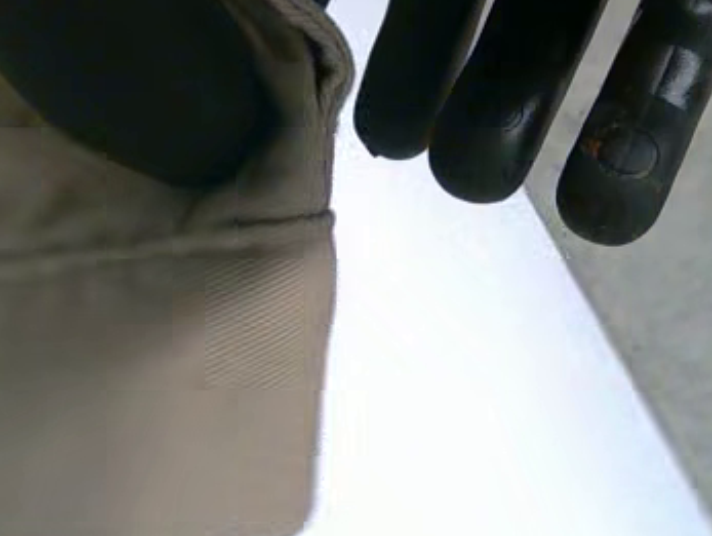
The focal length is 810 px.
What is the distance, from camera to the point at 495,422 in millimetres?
496

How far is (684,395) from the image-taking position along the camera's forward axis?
2.249 feet

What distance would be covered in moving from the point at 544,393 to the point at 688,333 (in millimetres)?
183

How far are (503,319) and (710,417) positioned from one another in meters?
0.241

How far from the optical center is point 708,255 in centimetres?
64.9

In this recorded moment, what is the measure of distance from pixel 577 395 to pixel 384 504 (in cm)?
26.9

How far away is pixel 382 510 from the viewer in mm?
383

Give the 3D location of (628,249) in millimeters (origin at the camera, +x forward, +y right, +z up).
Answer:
(681, 230, 16)

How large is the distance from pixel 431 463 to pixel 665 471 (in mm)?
334

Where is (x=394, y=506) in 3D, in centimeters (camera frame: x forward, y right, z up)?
(39.0, 1.8, -11.2)

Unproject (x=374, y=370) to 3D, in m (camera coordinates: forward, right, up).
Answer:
(0.425, 0.010, -0.053)

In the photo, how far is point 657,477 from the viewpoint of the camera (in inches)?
25.83

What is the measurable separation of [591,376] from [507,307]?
0.385ft

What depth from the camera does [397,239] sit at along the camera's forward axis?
0.500 metres

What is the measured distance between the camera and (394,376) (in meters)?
0.436

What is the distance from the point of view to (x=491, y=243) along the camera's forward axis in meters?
0.603

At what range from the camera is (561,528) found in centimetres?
50.2
